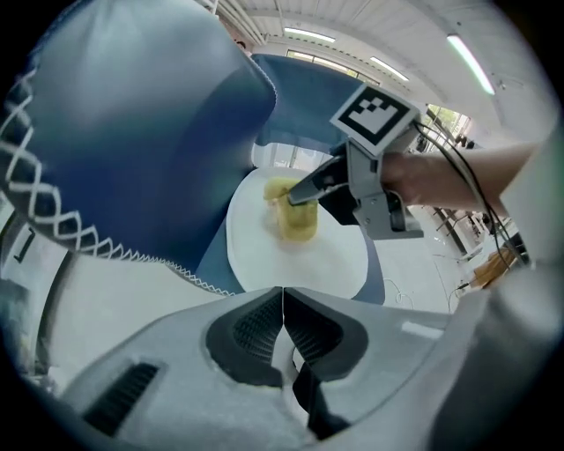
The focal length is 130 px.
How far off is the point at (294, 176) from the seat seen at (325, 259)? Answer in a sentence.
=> The distance from the seat seen at (325, 259) to the point at (294, 176) is 26.8 cm.
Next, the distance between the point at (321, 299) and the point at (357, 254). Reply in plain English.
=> Straight-line distance, the point at (321, 299) to the point at (357, 254): 21.7 cm.
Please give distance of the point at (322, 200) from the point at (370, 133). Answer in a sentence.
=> The distance from the point at (322, 200) to the point at (370, 133) is 10.9 cm.
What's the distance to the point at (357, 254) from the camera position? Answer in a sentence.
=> In camera coordinates, the point at (357, 254) has a depth of 25.3 cm.
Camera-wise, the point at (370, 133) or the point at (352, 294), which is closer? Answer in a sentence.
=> Checking the point at (370, 133) against the point at (352, 294), the one with less depth is the point at (370, 133).
